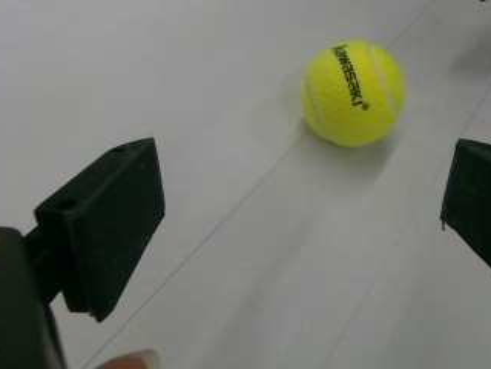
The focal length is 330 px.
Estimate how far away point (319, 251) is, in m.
0.199
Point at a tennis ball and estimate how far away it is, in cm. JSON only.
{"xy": [353, 82], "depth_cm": 18.8}
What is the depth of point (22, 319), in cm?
4.8
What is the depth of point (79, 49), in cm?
26.5
